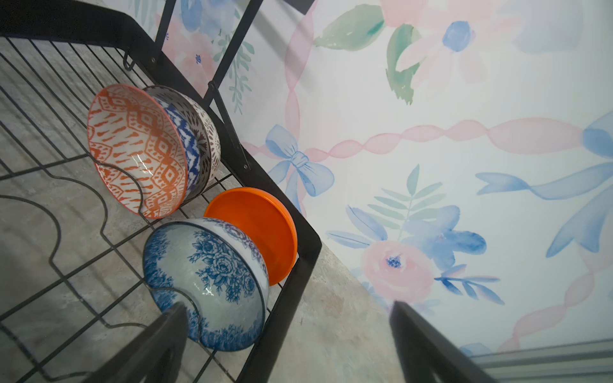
Q1. Could you tell me how far to the left or right the blue floral bowl located at <212, 274> is from the fingers? (in inches) Round it. Return JSON. Count right as positive.
A1. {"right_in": -3}

Q2. Q: lateral offset of the orange-patterned bowl located at <136, 149> from the end effector's fingertips. (in inches) Round it. Return JSON. Use signs: + is right.
A2. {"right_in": -7}

Q3. How far is it, along the gripper's heading, from the fingertips to the orange bowl located at <261, 231>? (in inches) Round it. Return JSON.
A3. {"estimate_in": 6}

Q4. Horizontal alignment with the orange bowl located at <261, 231> requires moving which way, left or right? Return JSON.
A4. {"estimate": "left"}

